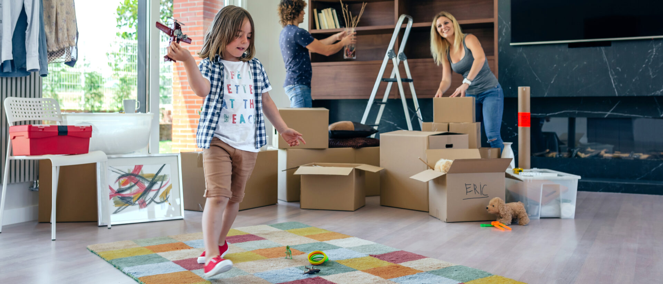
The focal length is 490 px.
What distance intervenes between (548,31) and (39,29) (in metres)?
3.41

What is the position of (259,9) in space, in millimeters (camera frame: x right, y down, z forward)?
(-676, -1247, 4625)

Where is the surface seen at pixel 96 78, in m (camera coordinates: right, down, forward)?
(-1.42, -0.38, 2.97)

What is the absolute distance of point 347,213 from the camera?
2.78 meters

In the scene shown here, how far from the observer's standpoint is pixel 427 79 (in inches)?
155

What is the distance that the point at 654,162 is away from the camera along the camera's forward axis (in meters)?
3.74

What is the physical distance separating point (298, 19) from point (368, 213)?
1.54 meters

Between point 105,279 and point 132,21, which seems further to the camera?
point 132,21

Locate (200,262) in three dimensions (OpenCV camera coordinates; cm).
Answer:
(-46, 42, 172)

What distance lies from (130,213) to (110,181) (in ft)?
0.62

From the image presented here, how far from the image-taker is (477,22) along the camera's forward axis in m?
3.86

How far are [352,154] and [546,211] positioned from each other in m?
1.23

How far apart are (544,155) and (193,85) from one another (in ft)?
11.3

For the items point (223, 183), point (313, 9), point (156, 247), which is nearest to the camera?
point (223, 183)

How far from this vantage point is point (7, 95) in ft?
8.18

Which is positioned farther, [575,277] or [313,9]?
[313,9]

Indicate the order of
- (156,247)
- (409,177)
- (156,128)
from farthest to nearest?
1. (156,128)
2. (409,177)
3. (156,247)

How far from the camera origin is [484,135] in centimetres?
416

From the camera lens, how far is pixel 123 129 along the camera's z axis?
2.54 metres

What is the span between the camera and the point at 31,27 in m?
2.39

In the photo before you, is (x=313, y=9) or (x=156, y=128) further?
(x=313, y=9)

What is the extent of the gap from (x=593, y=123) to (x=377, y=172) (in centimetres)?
191

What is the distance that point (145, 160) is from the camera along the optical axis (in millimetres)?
2582
